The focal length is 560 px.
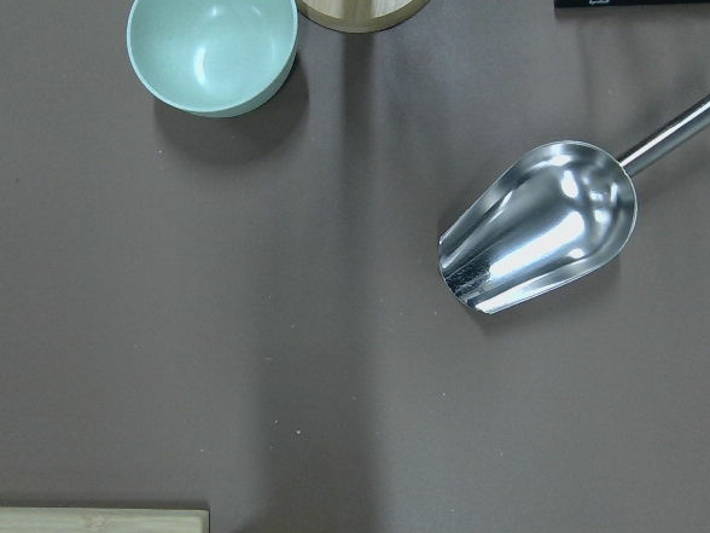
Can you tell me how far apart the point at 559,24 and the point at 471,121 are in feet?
0.356

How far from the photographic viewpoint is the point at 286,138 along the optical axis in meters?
0.473

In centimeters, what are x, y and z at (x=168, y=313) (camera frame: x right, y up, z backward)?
(-15.4, -3.9, -46.6)

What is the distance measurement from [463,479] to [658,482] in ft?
0.469

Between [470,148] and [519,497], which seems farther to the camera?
[470,148]

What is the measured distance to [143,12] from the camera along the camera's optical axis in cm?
44.9

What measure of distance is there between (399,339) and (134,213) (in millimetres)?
248

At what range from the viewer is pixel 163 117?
48.9 centimetres

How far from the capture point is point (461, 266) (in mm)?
428

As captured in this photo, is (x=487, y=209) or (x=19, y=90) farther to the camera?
(x=19, y=90)

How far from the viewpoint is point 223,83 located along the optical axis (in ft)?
1.567

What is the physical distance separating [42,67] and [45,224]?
14.4 cm

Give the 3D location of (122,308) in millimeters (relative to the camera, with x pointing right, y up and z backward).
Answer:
(-194, -35, -471)

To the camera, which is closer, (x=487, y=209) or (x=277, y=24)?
(x=487, y=209)

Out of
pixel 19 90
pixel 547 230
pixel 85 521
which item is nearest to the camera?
pixel 547 230

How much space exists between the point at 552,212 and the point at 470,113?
11.0 cm

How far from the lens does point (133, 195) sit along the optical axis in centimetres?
48.3

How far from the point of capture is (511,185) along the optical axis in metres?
0.415

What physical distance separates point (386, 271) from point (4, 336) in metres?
0.330

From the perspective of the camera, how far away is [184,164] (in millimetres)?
481

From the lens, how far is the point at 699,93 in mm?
436

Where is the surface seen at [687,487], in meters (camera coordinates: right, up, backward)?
(0.245, -0.163, -0.401)

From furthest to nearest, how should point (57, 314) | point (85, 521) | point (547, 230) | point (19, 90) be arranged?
point (19, 90) > point (57, 314) > point (85, 521) > point (547, 230)
